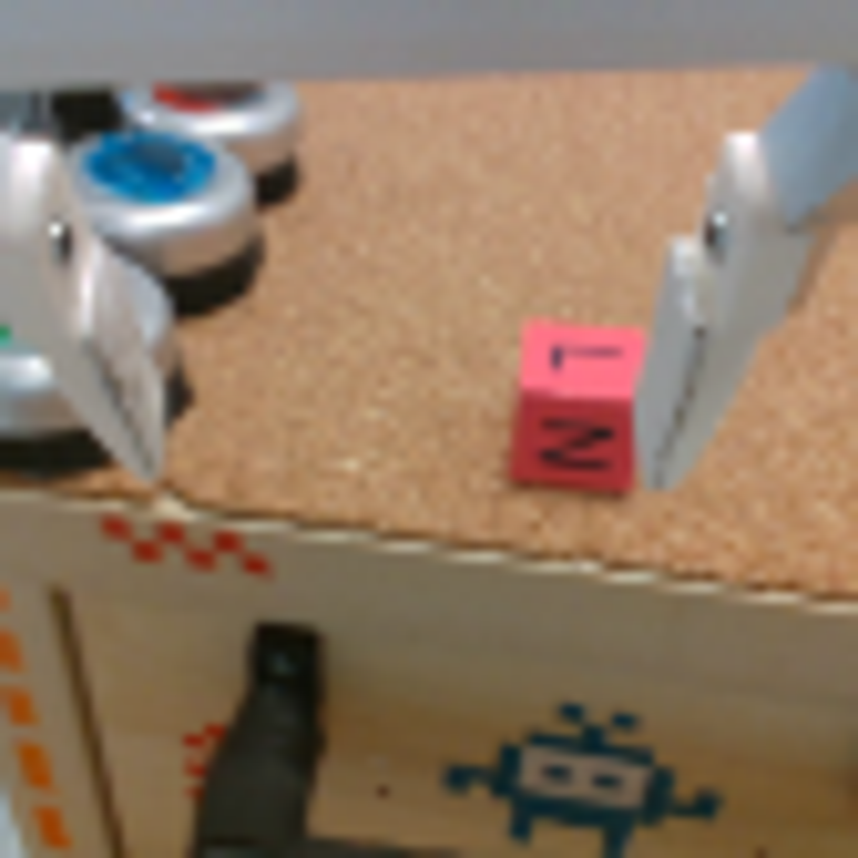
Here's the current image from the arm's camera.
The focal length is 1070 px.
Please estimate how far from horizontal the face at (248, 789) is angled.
15 degrees
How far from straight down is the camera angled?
51 degrees
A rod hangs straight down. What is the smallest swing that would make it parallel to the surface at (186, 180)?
65 degrees
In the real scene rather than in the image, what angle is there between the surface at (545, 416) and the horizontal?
89 degrees
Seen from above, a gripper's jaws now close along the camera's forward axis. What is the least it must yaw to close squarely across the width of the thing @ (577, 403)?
85 degrees
